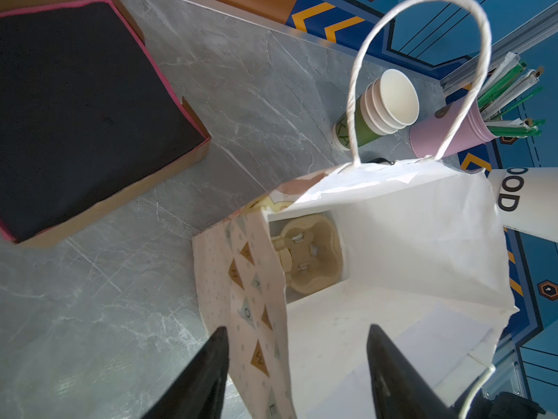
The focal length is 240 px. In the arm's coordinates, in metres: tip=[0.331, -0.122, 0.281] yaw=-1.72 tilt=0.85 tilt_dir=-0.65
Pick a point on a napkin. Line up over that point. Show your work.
Napkin: pixel (62, 107)
Going straight down, the gripper lands at: (288, 331)
Error right in the picture: about -0.166 m
Error up in the picture: about 0.181 m
Picture right, in the arm's axes = (cos(yaw), sin(yaw)) = (cos(-1.72), sin(-1.72)) = (-0.149, -0.989)
Picture up, in the arm's axes = (-sin(yaw), cos(yaw)) = (0.989, -0.149)
Move = error right * picture right + error up * picture up = -0.166 * (-0.149, -0.989) + 0.181 * (0.989, -0.149) = (0.204, 0.137) m
Target = tip + move = (0.331, -0.122) + (0.204, 0.137) = (0.535, 0.015) m
Distance to move = sqrt(0.204^2 + 0.137^2) = 0.246 m
Lined up before the move (within 0.02 m)? 0.246 >= 0.02, so no
